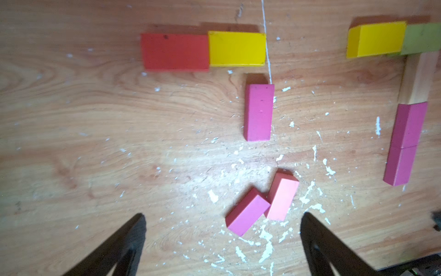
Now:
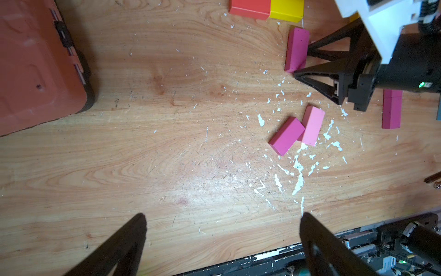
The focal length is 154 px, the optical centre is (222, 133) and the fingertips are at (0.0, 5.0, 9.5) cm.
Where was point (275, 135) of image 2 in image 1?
[233, 209]
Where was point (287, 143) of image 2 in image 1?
[249, 221]
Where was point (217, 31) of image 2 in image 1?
[136, 99]
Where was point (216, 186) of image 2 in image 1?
[164, 267]
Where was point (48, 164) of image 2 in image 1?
out of view
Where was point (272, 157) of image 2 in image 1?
[231, 231]
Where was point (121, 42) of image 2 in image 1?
[1, 137]
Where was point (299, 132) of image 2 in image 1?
[263, 208]
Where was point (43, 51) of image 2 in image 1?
out of view
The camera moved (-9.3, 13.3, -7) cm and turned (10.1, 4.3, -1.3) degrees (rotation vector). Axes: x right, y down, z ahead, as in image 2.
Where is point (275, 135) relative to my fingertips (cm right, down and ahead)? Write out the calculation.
Same point in image 1: (233, 209)
Lens distortion: small
With the camera's turn undone = (233, 209) rotated by (-10.1, -4.3, 1.3) degrees = (220, 246)
Parallax in y = 246 - 135 = 111 px
Pixels from centre = 246 - 133 = 113 px
Depth = (focal length * move down - pixels from centre * move ahead) / parallax = (154 * 13.3 - 113 * (-7)) / 111 = (2048.2 - (-791)) / 111 = 2839.2 / 111 = 25.6 cm
Right of the camera = (x - centre x) * depth / focal length = (275 - 222) * 25.6 / 154 = 8.8 cm
Down from the camera = (y - centre y) * depth / focal length = (135 - 133) * 25.6 / 154 = 0.3 cm
From the fingertips = (right, down, depth) - fingertips = (8.8, 0.3, 25.6) - (0.0, 5.0, 9.5) = (8.8, -4.7, 16.1) cm
Between the fingers? no
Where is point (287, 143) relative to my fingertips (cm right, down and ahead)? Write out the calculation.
Same point in image 1: (249, 221)
Lens distortion: small
With the camera's turn undone = (249, 221) rotated by (-10.1, -4.3, 1.3) degrees = (237, 261)
Parallax in y = 261 - 143 = 118 px
Pixels from centre = 261 - 133 = 128 px
Depth = (focal length * move down - pixels from centre * move ahead) / parallax = (154 * 13.3 - 128 * (-7)) / 118 = (2048.2 - (-896)) / 118 = 2944.2 / 118 = 25.0 cm
Right of the camera = (x - centre x) * depth / focal length = (287 - 222) * 25.0 / 154 = 10.6 cm
Down from the camera = (y - centre y) * depth / focal length = (143 - 133) * 25.0 / 154 = 1.6 cm
From the fingertips = (right, down, depth) - fingertips = (10.6, 1.6, 25.0) - (0.0, 5.0, 9.5) = (10.6, -3.4, 15.5) cm
Between the fingers? no
